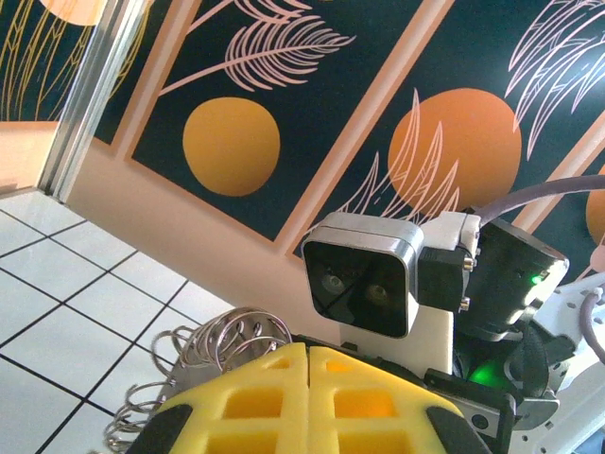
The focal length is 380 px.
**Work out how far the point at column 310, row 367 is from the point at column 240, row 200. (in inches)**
25.1 in

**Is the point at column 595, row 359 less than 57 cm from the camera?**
yes

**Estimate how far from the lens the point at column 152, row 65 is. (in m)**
0.641 m

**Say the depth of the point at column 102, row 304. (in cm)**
49.8 cm

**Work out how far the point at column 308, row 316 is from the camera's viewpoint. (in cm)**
75.7 cm

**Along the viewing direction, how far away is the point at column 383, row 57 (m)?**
0.612 m

